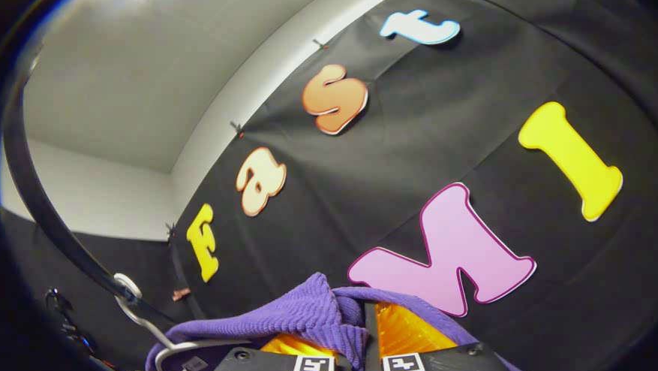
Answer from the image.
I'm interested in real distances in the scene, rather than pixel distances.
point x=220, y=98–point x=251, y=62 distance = 42.4 centimeters
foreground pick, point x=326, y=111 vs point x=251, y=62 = Point x=326, y=111
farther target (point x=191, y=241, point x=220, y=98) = Point x=220, y=98
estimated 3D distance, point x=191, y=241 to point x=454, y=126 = 116.2 centimeters
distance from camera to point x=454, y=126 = 47.1 centimeters
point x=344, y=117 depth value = 65.0 centimeters
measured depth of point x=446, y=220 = 43.6 centimeters
